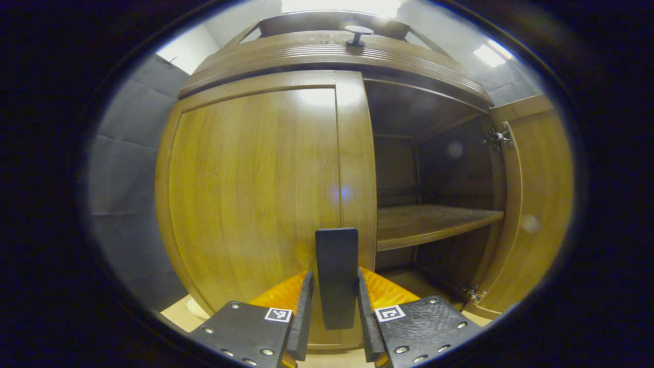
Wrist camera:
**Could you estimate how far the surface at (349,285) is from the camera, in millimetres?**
92 millimetres

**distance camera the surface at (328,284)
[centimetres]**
9.2 centimetres

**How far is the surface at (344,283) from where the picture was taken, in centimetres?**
9.2 centimetres

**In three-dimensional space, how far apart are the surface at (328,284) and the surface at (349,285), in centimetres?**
1.4 centimetres

